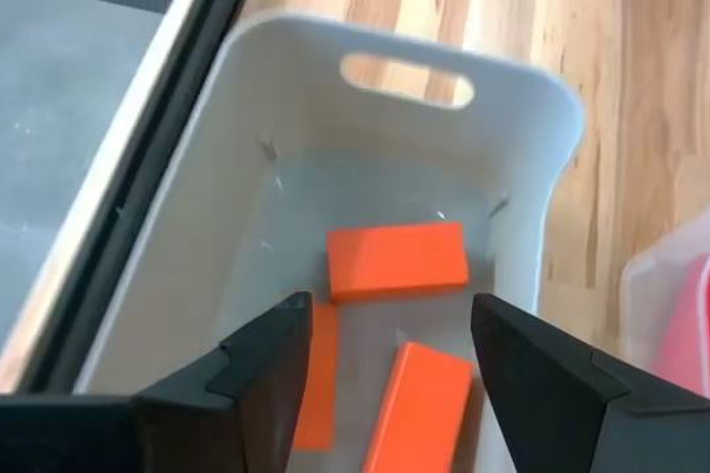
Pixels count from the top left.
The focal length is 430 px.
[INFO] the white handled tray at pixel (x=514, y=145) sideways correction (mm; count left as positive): -60
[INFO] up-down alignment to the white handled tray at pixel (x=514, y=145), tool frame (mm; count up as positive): 30
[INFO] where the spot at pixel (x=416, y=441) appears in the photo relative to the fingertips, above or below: below
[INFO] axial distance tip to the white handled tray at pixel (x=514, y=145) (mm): 102
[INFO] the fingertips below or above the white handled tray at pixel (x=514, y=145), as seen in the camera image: below
